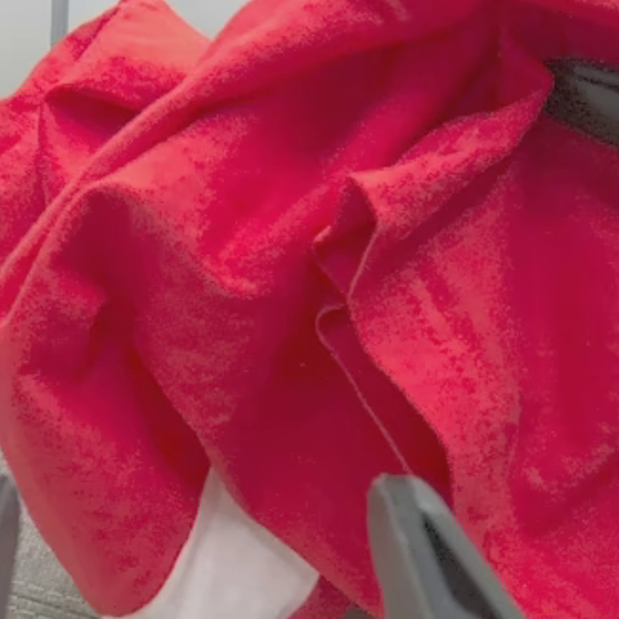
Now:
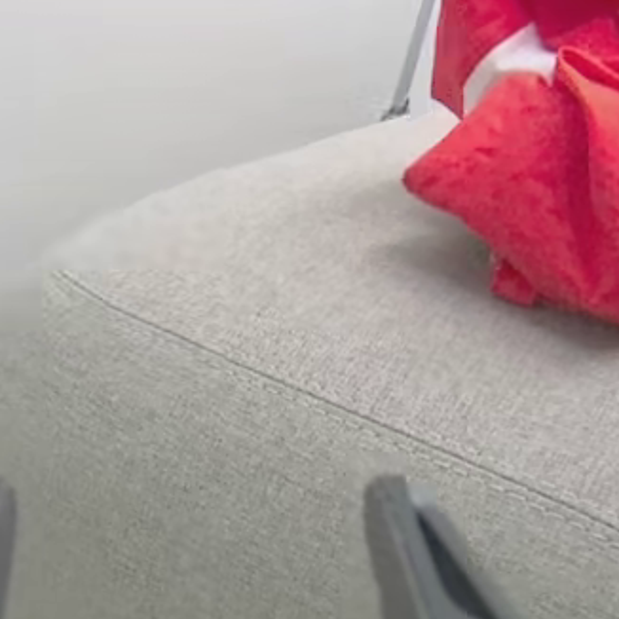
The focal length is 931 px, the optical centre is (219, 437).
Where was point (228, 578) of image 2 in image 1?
out of view
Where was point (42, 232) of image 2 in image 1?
out of view
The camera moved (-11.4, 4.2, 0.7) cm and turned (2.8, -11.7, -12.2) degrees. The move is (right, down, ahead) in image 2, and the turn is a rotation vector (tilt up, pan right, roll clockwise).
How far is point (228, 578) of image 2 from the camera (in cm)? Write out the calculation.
Match in image 1: out of view, so can't triangulate
Depth ≈ 34.0 cm
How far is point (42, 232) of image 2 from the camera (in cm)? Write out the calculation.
Match in image 1: out of view, so can't triangulate
Depth ≈ 80.1 cm
